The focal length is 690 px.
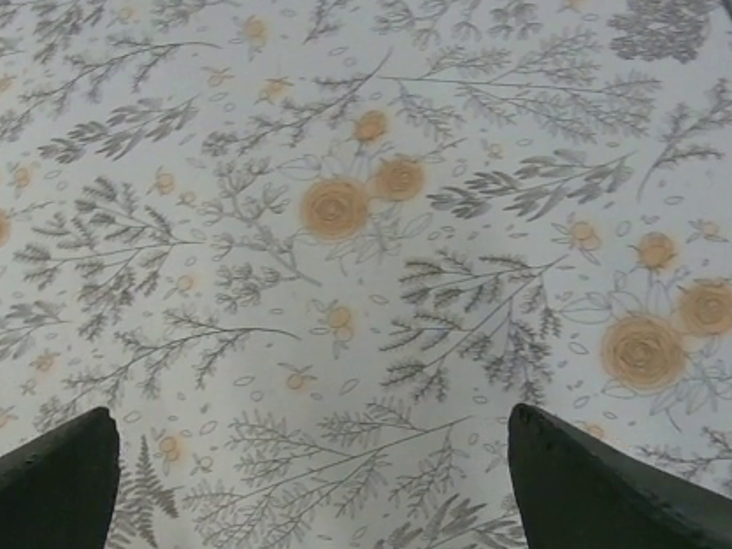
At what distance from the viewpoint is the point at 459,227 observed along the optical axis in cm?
39.1

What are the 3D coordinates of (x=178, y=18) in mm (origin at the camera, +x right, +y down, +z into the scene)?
(-125, -169, 462)

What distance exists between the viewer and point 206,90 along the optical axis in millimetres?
441

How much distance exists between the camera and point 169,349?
1.259 ft

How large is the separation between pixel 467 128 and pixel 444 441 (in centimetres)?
18.0

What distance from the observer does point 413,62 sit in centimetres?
43.1

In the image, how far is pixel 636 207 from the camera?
15.12 inches

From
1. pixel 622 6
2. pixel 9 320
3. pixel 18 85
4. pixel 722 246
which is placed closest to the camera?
pixel 722 246

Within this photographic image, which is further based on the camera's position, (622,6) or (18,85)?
(18,85)

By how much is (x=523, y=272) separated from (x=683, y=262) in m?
0.081

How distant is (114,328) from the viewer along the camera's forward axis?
392mm

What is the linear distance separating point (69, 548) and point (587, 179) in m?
0.344

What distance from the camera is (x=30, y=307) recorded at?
1.320 ft

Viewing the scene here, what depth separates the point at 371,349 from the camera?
14.64 inches

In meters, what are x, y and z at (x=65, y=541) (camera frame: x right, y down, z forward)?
(-0.051, 0.046, 0.111)

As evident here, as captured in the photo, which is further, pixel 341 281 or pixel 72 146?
pixel 72 146

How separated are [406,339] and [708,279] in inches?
6.22

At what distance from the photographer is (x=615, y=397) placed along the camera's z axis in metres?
0.351

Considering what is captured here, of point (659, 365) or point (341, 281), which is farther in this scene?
point (341, 281)

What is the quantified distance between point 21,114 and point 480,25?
30.0 centimetres

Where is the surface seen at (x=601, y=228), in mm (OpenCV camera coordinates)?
(126, -24, 382)

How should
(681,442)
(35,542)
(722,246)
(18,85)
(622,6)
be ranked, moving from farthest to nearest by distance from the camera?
(18,85)
(622,6)
(722,246)
(681,442)
(35,542)

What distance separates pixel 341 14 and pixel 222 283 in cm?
18.8
